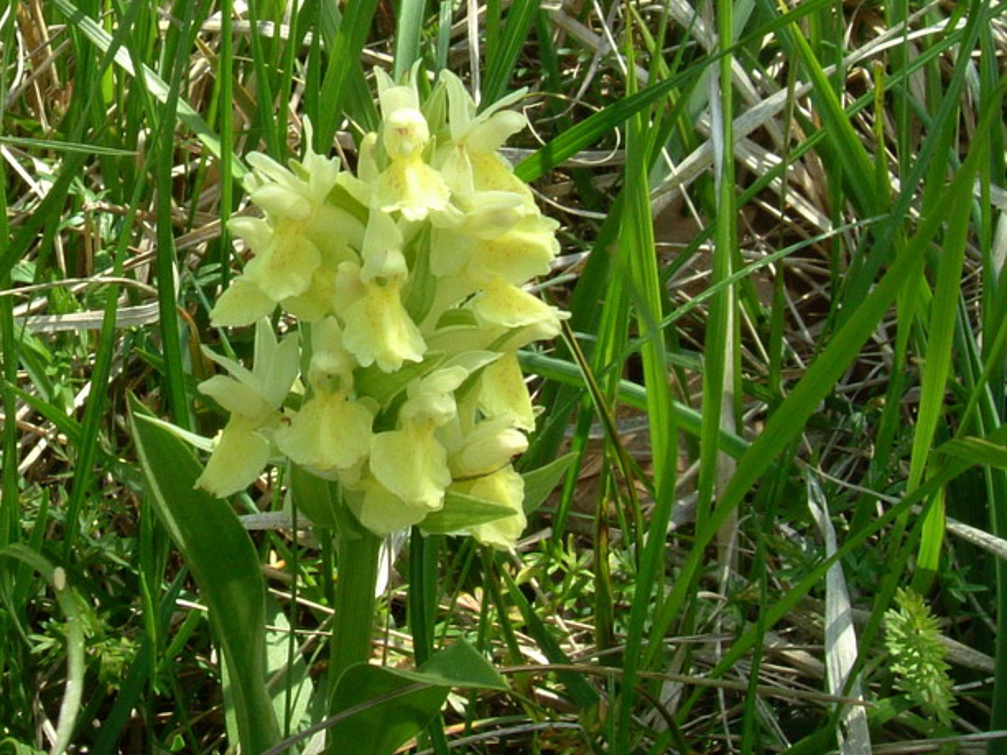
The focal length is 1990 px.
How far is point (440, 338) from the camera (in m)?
0.251
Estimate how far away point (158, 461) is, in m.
0.252
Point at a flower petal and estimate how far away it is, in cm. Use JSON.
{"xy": [379, 324], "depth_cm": 23.7}
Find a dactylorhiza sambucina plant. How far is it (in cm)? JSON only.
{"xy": [392, 319], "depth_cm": 23.8}
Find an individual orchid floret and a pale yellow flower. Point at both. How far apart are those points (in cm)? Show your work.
Individual orchid floret: pixel (288, 240), depth ≈ 24.6 cm
Pale yellow flower: pixel (247, 410), depth ≈ 25.1 cm
Gap in the image plane ≈ 2.2 cm
Depth gap = 25.1 - 24.6 = 0.5 cm
Distance = √(gap in the image plane² + depth gap²) = √(2.2² + 0.5²) = 2.3 cm
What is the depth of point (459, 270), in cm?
24.8
